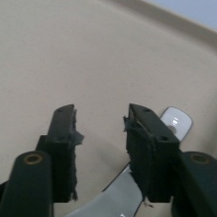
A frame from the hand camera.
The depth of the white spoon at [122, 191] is 0.122 meters.
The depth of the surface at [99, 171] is 0.128 meters.
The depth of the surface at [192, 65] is 0.164 meters.
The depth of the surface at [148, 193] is 0.078 meters.
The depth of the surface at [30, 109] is 0.144 meters.
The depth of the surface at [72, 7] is 0.186 meters.
